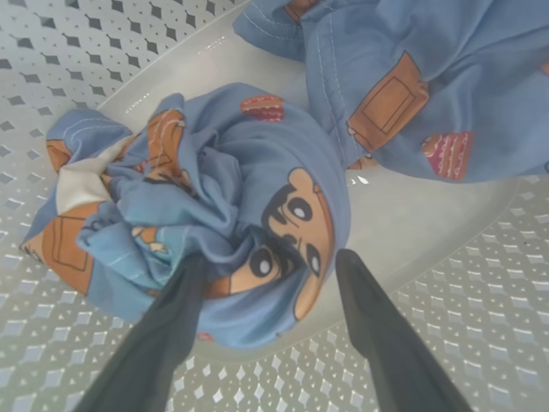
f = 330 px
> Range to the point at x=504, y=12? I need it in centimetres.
10
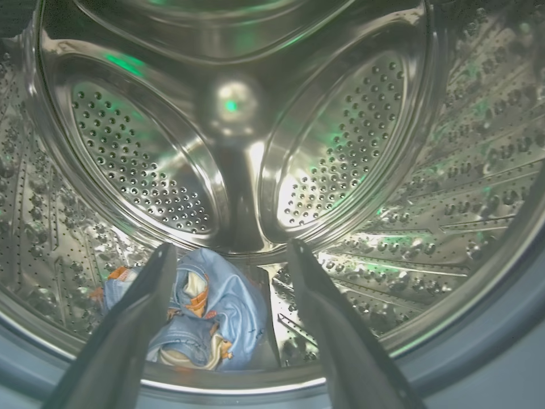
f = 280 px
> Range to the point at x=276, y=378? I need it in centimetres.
20
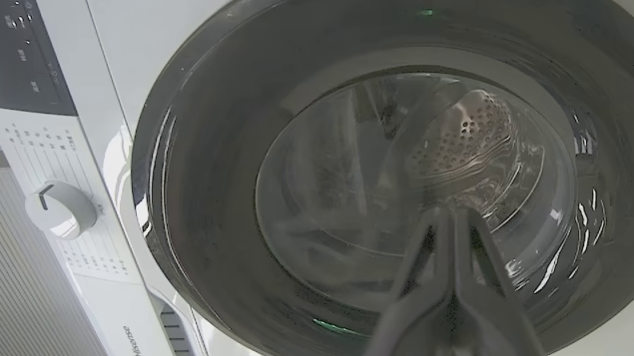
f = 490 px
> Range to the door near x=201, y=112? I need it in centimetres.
38
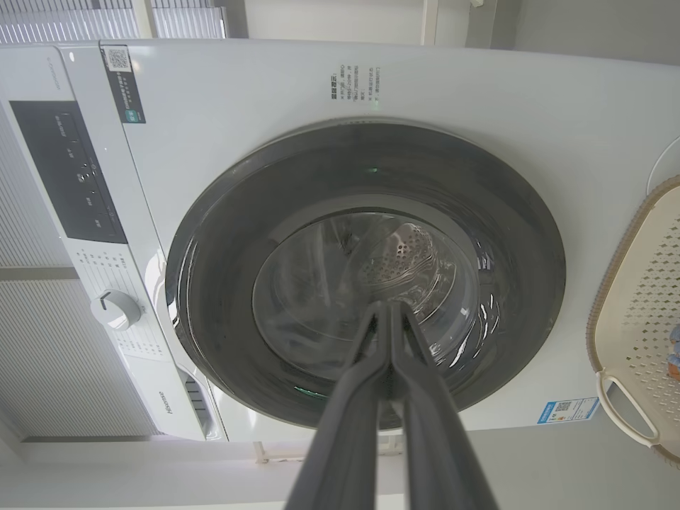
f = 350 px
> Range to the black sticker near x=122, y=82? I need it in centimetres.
35
